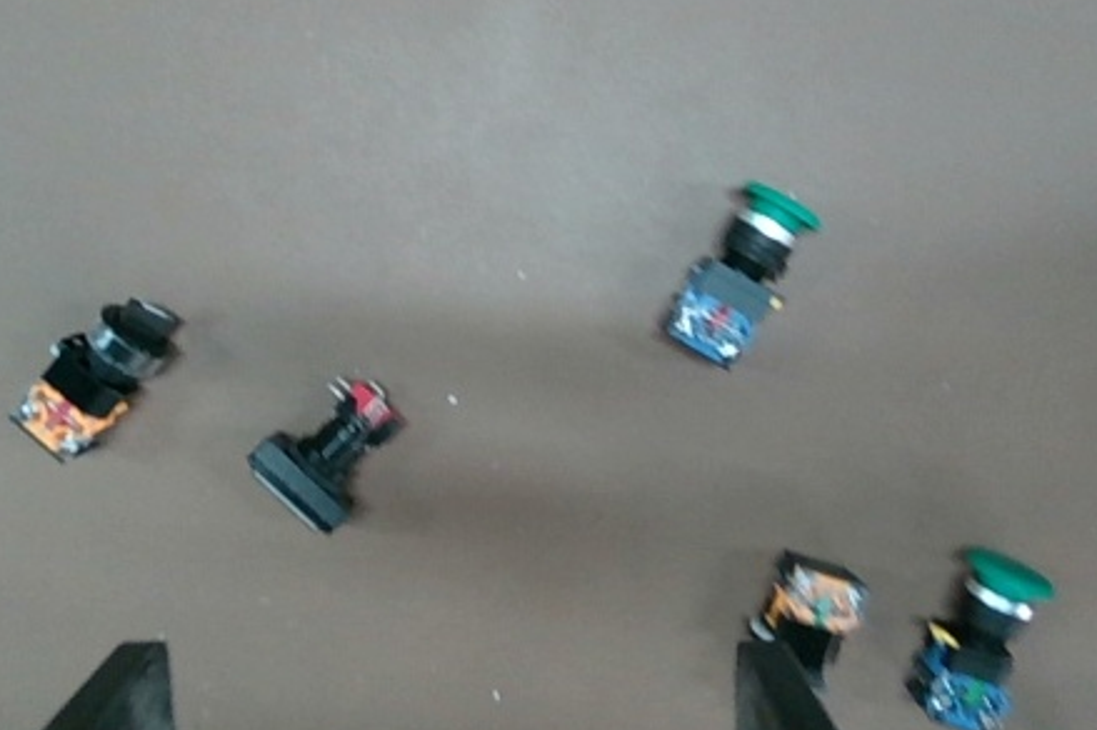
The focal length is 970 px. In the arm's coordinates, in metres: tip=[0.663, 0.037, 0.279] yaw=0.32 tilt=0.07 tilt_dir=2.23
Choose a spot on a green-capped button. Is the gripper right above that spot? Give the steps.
Green-capped button: pixel (1005, 576)
Where the gripper would land: (501, 419)
Error right in the picture ~ 0.227 m
Error up in the picture ~ -0.072 m
Picture right, in the arm's axes = (cos(yaw), sin(yaw)) = (cos(0.32), sin(0.32)) = (0.949, 0.315)
Picture up, in the arm's axes = (-sin(yaw), cos(yaw)) = (-0.315, 0.949)
Move = error right * picture right + error up * picture up = 0.227 * (0.949, 0.315) + (-0.072) * (-0.315, 0.949) = (0.238, 0.003) m
New position = tip + move = (0.663, 0.037) + (0.238, 0.003) = (0.901, 0.040) m
Length of the move = sqrt(0.238**2 + 0.003**2) = 0.238 m
Lined up (within 0.02 m)? 0.238 >= 0.02, so no
